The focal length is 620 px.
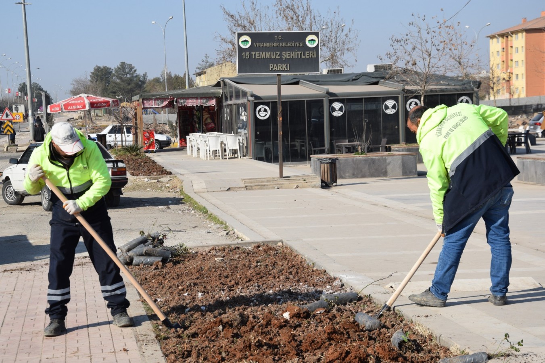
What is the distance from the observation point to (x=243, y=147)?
2544 cm

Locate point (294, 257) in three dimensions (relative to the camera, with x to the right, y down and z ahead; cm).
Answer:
(26, 91, 739)

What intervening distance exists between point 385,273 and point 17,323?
11.7 feet

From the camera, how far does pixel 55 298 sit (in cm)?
493

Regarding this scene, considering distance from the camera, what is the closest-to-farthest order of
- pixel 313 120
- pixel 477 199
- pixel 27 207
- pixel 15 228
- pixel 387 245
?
pixel 477 199
pixel 387 245
pixel 15 228
pixel 27 207
pixel 313 120

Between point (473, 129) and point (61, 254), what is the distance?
342 centimetres

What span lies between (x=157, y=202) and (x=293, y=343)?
10.5 m

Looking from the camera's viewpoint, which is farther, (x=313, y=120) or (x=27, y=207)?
(x=313, y=120)

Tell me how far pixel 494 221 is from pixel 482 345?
128 cm

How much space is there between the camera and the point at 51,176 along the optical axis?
194 inches

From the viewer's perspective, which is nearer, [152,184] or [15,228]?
[15,228]

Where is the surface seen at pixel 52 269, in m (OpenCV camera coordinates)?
(-1.77, 0.71, 4.95)

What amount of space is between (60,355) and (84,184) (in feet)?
4.44

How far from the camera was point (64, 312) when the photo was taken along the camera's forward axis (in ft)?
16.2

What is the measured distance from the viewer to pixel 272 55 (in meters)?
16.3

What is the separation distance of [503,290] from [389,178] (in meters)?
13.1

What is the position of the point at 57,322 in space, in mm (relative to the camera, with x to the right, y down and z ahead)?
(-1693, 1116, 4859)

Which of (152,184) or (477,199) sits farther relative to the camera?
(152,184)

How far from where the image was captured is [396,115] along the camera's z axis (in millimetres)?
25562

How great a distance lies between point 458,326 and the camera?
179 inches

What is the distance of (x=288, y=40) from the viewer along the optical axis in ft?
54.3

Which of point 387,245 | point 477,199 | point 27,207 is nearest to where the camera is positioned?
point 477,199

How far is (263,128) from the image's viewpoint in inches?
954
